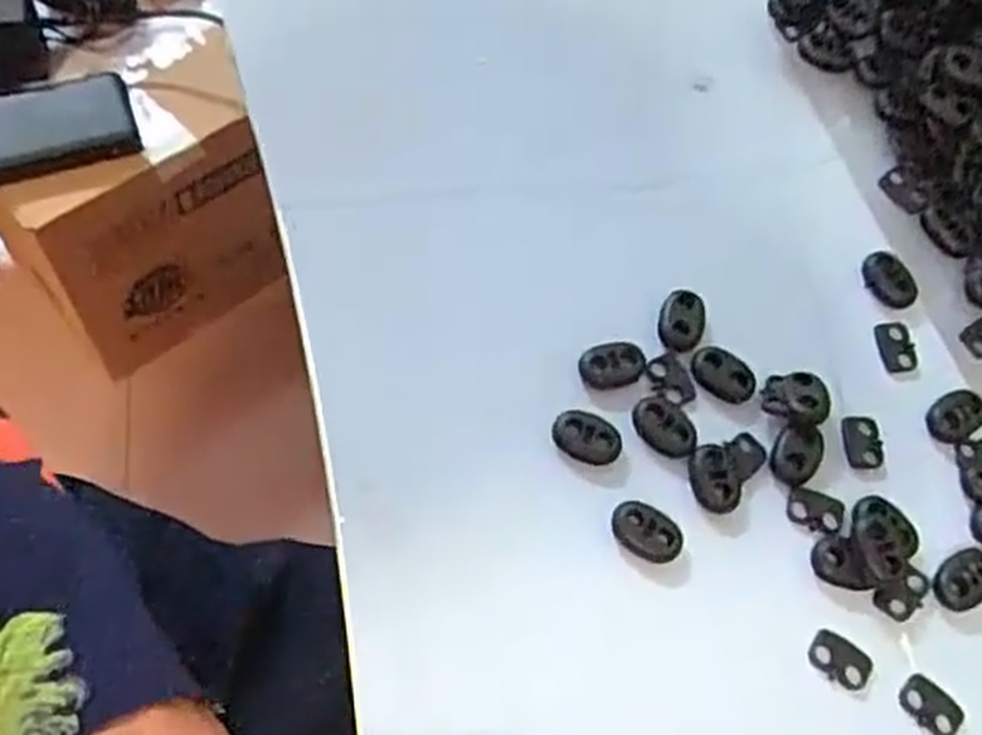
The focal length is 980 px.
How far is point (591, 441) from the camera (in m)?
0.304
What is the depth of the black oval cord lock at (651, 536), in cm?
29.6
